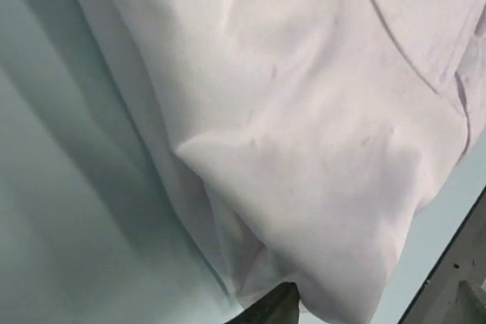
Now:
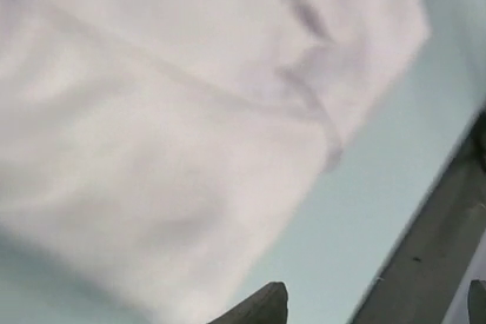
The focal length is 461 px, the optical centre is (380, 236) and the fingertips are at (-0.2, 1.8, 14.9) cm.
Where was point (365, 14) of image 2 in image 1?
out of view
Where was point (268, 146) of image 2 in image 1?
[429, 134]
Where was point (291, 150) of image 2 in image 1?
[441, 142]
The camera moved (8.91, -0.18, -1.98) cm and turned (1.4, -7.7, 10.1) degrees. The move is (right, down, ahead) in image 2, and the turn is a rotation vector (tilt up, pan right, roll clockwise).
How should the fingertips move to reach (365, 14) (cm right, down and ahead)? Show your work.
Same point in image 1: out of view, so can't triangulate
Depth by eye ≈ 26.9 cm
Right of the camera = (x - centre x) * depth / focal length = (365 - 380) * 26.9 / 461 = -0.9 cm
Down from the camera = (y - centre y) * depth / focal length = (14 - 236) * 26.9 / 461 = -13.0 cm
Offset = (right, down, depth) - fingertips = (-0.9, -13.0, 26.9) - (-0.2, 1.8, 14.9) = (-0.7, -14.8, 12.0) cm
If I closed now, would that point be between the fingertips? no
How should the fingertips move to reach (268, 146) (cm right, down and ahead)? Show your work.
Same point in image 1: (429, 134)
Lens distortion: small
With the camera's turn undone = (429, 134) rotated by (-1.4, 7.7, -10.1) degrees = (474, 131)
Disparity in x = 474 - 268 = 206 px
Pixels from centre = 474 - 380 = 94 px
Depth = (focal length * move right - pixels from centre * move ahead) / disparity = (461 * 8.91 - 94 * (-1.98)) / 206 = (4107.51 - (-186.12)) / 206 = 4293.63 / 206 = 20.8 cm
Right of the camera = (x - centre x) * depth / focal length = (268 - 380) * 20.8 / 461 = -5.1 cm
Down from the camera = (y - centre y) * depth / focal length = (146 - 236) * 20.8 / 461 = -4.1 cm
Offset = (right, down, depth) - fingertips = (-5.1, -4.1, 20.8) - (-0.2, 1.8, 14.9) = (-4.9, -5.9, 5.9) cm
If I closed now, would that point be between the fingertips? no
